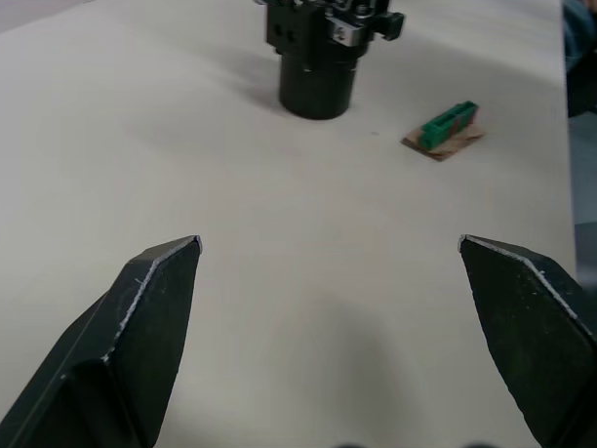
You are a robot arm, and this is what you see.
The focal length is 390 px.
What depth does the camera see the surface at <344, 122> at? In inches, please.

9.6

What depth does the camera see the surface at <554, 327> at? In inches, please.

2.6

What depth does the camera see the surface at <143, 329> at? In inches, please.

2.6

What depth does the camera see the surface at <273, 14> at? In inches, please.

8.0

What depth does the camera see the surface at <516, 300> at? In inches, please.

3.0

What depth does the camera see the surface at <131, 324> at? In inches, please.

2.5

